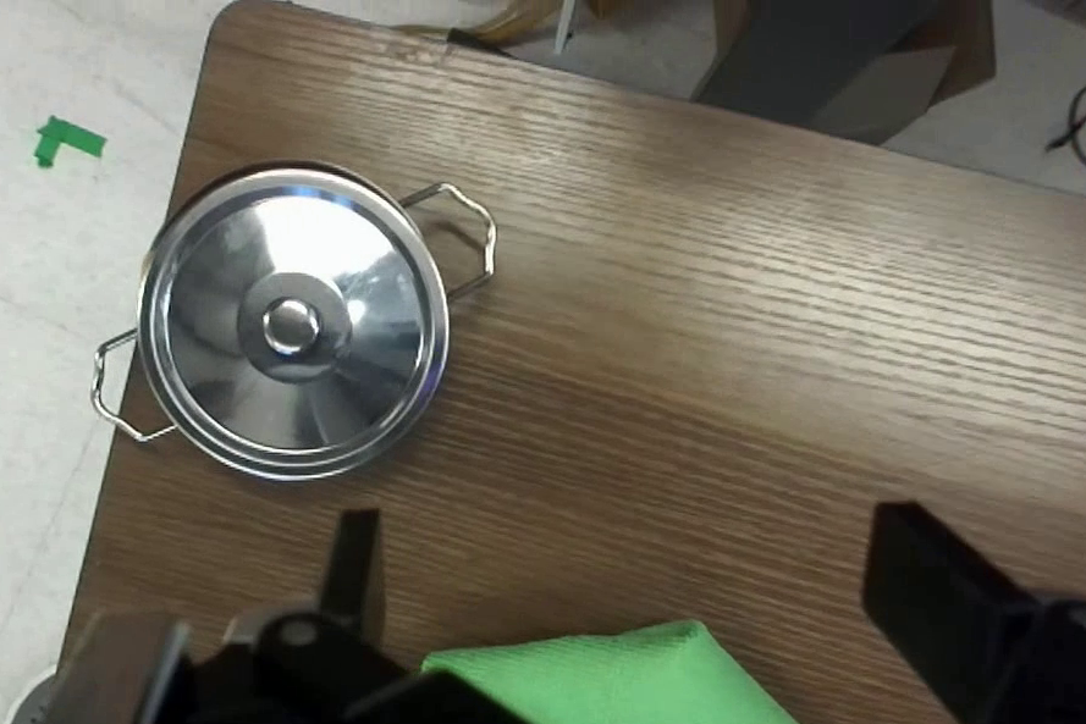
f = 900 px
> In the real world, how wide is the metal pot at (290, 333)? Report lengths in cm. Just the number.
10.7
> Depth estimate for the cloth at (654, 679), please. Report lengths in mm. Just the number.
309
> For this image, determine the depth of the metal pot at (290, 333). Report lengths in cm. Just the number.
30.7
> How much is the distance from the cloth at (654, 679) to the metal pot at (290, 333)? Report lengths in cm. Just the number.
17.3
